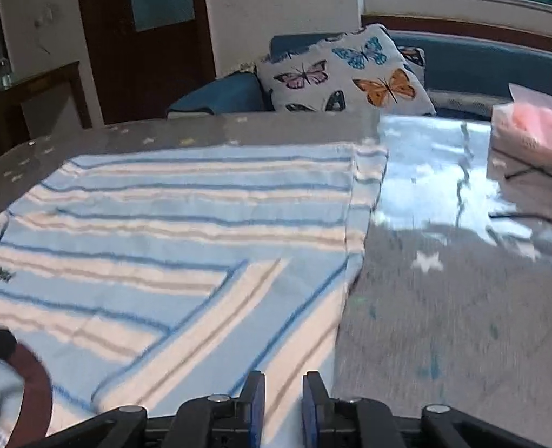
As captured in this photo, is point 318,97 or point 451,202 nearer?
point 451,202

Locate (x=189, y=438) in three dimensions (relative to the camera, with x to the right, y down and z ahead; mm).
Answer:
(-18, 44, 73)

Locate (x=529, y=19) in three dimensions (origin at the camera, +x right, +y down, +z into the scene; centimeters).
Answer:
(149.0, -130.9, 183.1)

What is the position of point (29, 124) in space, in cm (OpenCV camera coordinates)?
(-190.7, -84.8, 264.6)

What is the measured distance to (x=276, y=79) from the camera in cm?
159.9

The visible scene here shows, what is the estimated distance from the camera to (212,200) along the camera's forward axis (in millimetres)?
377

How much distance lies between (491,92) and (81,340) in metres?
1.887

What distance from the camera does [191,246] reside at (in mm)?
311

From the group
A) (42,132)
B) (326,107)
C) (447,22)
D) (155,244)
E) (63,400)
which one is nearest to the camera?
(63,400)

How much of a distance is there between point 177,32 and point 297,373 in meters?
2.493

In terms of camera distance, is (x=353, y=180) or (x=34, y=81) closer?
(x=353, y=180)

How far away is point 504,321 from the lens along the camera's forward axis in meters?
0.205

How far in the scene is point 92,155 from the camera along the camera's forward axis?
1.768ft

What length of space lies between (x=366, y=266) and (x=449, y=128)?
0.352 meters

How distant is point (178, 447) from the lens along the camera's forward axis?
0.069m

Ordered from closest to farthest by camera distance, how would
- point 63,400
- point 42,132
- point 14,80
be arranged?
point 63,400
point 14,80
point 42,132

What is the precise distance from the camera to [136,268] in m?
0.291

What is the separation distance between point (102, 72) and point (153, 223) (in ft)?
8.034

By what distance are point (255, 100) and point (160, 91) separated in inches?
42.83

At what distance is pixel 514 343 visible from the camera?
0.623 ft

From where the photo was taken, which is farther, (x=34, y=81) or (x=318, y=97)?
(x=34, y=81)

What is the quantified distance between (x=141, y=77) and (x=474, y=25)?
2030 mm

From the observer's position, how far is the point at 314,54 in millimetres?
1585
